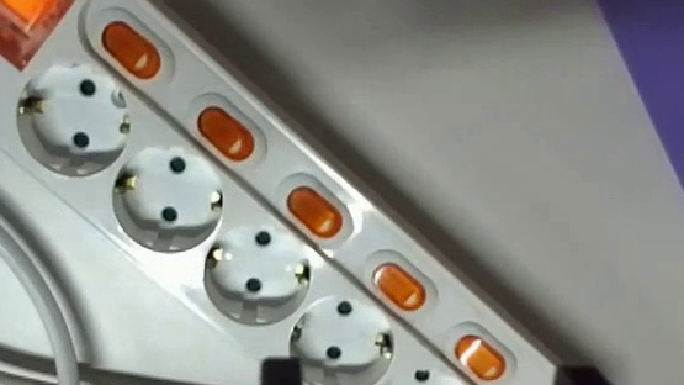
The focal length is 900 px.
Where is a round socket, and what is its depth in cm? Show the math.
Position in the image: (343, 339)
Edge pixels: (291, 345), (393, 345)
Span in the image = 393 − 291 = 102 px
Actual span ≈ 3.9 cm
Distance = focal length × actual span ÷ span in the image = 900 × 3.9 ÷ 102 = 34.4 cm
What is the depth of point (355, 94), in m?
0.34
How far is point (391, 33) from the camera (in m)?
0.33
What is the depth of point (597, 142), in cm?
34.6
